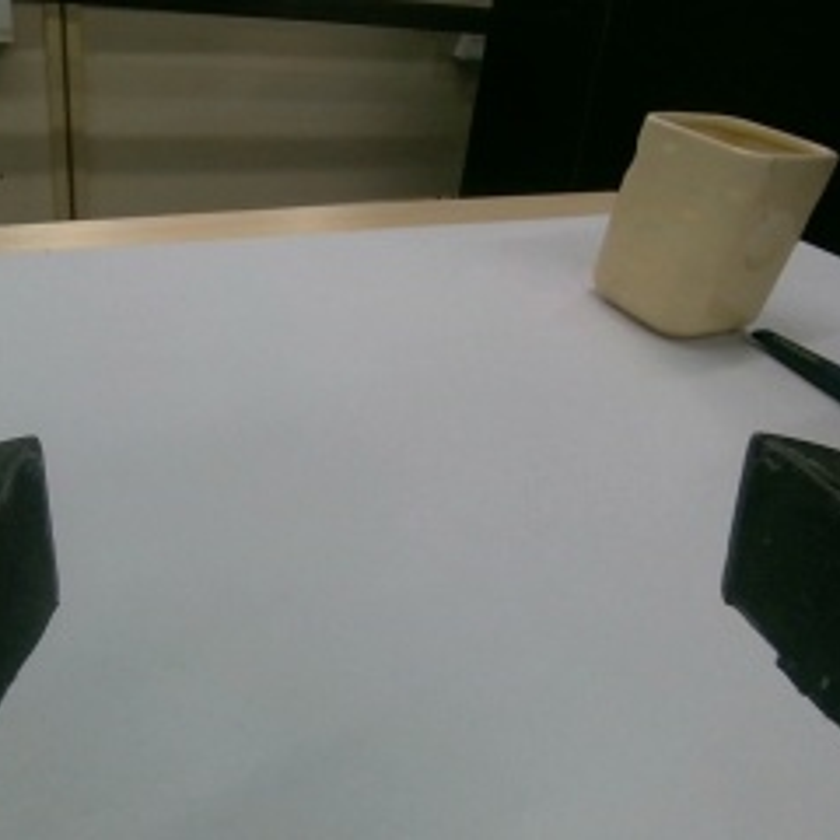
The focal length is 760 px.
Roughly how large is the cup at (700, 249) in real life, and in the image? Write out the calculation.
Physical size ≈ 13.9 cm
Endpoints: (670, 333), (748, 119)
Size in pixels = √((748 − 670)² + (333 − 119)²) = 228 px
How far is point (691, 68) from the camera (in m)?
1.166
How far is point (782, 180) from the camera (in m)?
0.388
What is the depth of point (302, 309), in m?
0.413
